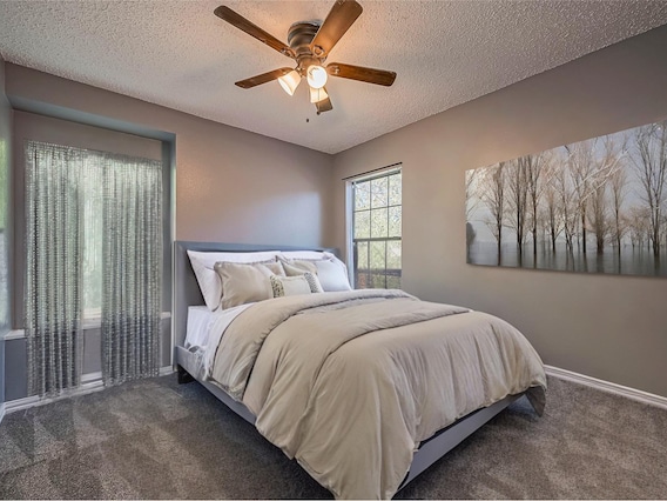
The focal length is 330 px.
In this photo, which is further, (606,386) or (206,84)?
(206,84)

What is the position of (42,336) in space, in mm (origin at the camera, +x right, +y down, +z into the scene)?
(-2224, 662, 2591)

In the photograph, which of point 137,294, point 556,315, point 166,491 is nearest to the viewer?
point 166,491

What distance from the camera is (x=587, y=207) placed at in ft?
7.71

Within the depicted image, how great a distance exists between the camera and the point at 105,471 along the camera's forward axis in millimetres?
1709

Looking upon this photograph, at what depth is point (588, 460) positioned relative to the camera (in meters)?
1.62

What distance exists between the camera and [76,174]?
2.80m

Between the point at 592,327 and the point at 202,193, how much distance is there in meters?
3.60

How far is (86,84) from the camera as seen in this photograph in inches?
108

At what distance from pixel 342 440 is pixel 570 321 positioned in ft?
7.16

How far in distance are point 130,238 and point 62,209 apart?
0.51m

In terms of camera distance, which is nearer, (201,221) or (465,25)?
(465,25)

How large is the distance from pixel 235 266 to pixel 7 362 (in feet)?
5.57

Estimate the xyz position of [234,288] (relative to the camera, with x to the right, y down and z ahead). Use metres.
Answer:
(-0.80, 0.31, 2.69)

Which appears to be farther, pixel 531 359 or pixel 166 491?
pixel 531 359

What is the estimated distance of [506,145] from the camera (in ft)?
9.30

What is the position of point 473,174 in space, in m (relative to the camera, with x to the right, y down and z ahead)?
(1.34, -0.72, 3.04)

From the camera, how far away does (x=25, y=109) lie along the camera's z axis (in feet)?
8.72

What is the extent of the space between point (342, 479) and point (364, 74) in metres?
2.15

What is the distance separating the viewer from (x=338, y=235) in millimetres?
4500

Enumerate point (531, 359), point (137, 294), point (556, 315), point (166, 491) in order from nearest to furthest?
point (166, 491) < point (531, 359) < point (556, 315) < point (137, 294)

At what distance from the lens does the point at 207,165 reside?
3402 mm

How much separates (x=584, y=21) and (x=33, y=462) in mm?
4117
